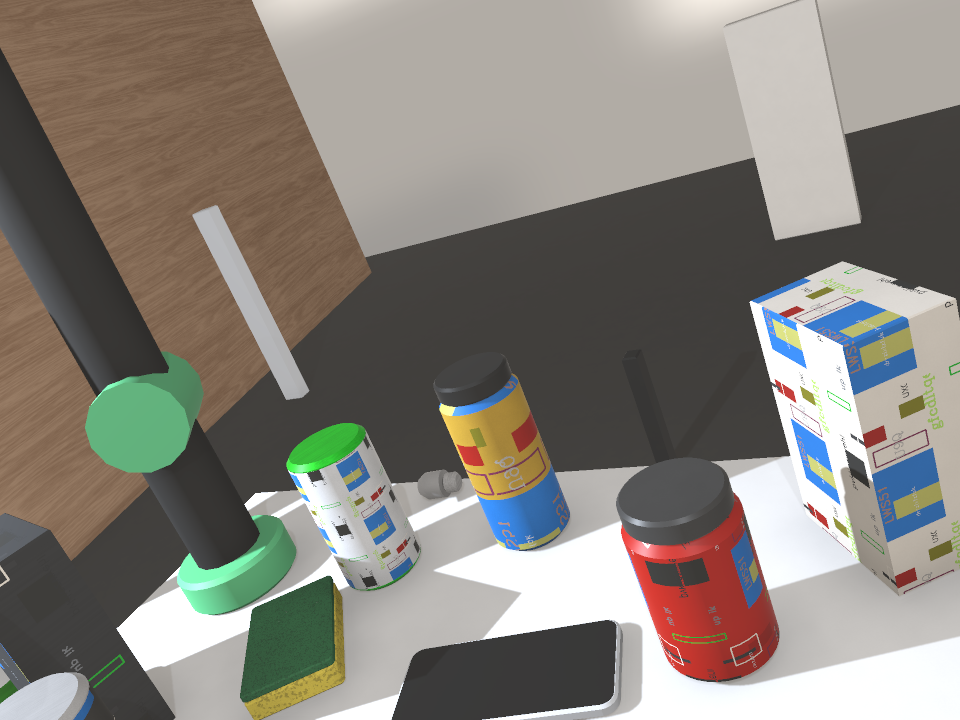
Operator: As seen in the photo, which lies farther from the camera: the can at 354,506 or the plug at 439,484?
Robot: Looks like the plug.
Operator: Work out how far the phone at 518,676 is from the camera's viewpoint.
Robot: Close to 500 millimetres.
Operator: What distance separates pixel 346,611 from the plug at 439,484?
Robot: Straight line: 142 millimetres.
